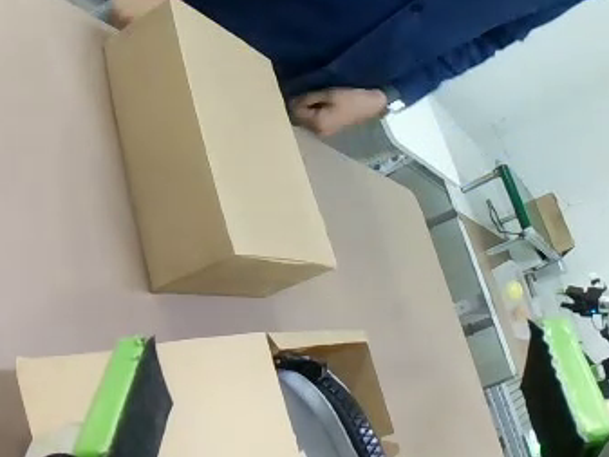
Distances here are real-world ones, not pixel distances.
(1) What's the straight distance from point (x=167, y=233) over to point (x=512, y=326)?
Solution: Approx. 184.4 centimetres
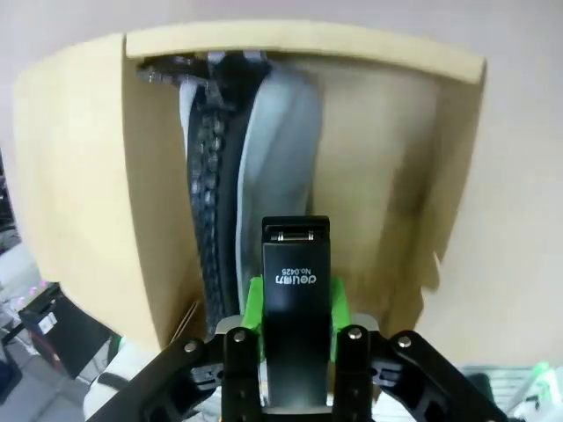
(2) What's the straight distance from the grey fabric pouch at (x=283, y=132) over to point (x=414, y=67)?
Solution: Approx. 7.1 centimetres
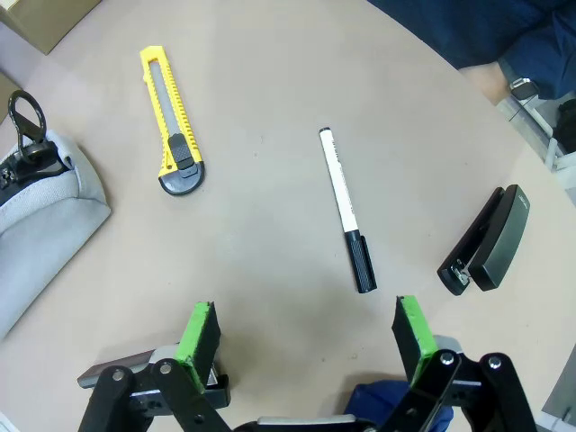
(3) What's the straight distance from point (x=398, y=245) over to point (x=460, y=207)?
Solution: Approx. 7.8 centimetres
